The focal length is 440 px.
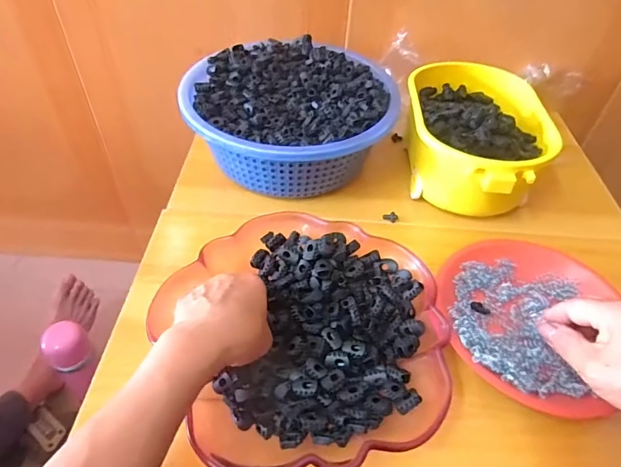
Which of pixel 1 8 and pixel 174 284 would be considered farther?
pixel 1 8

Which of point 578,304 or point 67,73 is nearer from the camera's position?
point 578,304

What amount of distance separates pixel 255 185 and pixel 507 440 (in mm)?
375

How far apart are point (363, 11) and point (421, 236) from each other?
360 mm

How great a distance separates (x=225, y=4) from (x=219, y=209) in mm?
345

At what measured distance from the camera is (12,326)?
1307 millimetres

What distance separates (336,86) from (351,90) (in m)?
0.023

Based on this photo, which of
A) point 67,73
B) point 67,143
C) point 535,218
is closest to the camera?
point 535,218

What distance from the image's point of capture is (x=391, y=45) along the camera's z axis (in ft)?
2.204

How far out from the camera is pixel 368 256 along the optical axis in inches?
17.22

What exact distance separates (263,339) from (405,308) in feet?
0.472

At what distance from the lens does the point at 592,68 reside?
0.699m

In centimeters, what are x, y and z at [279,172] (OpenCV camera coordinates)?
(-3.7, -7.2, 51.4)

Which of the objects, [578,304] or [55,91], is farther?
[55,91]

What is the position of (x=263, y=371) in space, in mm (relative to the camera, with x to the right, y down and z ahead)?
(-41, 121, 381)

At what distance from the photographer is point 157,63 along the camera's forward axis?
28.61 inches

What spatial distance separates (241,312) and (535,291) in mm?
323

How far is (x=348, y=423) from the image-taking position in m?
0.341

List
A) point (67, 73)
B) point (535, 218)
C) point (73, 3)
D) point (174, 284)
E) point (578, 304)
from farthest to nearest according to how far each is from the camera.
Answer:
point (67, 73)
point (73, 3)
point (535, 218)
point (174, 284)
point (578, 304)

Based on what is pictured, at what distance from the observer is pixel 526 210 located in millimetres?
585

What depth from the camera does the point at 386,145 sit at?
66.6cm

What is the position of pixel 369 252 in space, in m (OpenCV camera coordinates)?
(0.060, 0.019, 0.444)

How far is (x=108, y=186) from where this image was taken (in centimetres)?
93.7
